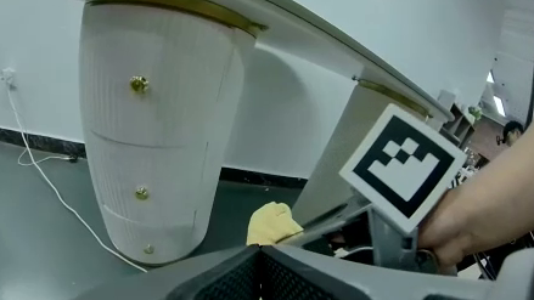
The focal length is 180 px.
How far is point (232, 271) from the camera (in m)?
0.074
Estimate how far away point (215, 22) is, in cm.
24.0
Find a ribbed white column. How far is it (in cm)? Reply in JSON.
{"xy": [162, 140], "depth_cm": 30.6}
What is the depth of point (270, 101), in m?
0.864
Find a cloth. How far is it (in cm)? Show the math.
Pixel: (270, 226)
Edge pixels: (248, 233), (291, 214)
Apparent size = sqrt((291 - 248)^2 + (233 - 214)^2) = 47 px
Actual size: about 5.9 cm
Depth = focal length * actual size / apparent size = 180 * 5.9 / 47 = 22.6 cm
